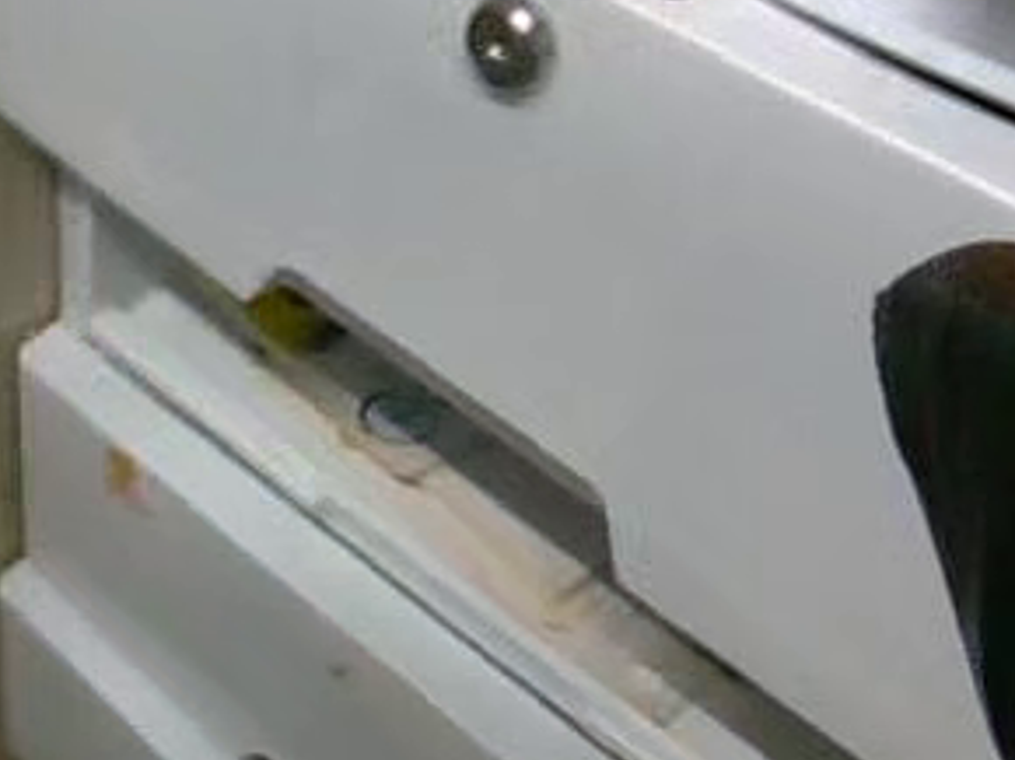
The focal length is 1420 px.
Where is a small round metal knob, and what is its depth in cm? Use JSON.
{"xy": [509, 43], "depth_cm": 27.8}
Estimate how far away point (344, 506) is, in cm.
46.2
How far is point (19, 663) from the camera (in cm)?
63.5
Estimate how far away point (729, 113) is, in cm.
25.0
